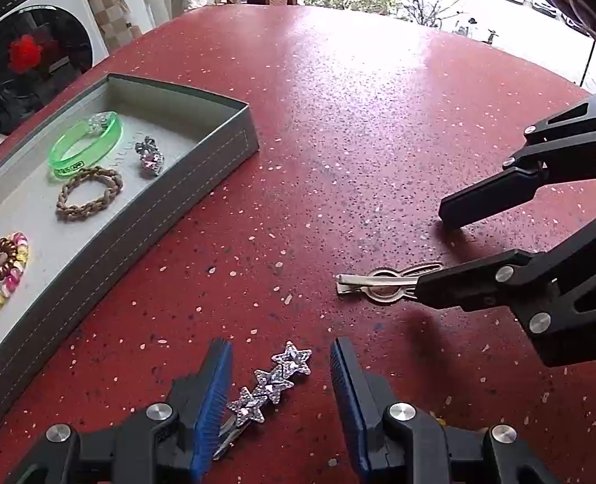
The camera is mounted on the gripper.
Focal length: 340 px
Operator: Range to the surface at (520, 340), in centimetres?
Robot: around 13.7 cm
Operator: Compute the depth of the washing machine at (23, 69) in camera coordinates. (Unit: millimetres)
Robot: around 782 mm
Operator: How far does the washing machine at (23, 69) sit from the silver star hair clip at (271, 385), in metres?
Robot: around 1.312 m
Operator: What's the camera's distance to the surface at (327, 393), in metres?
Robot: around 0.135 m
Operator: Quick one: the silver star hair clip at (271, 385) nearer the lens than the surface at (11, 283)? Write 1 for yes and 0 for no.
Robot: 1
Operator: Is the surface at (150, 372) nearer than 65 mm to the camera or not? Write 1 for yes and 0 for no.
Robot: 0
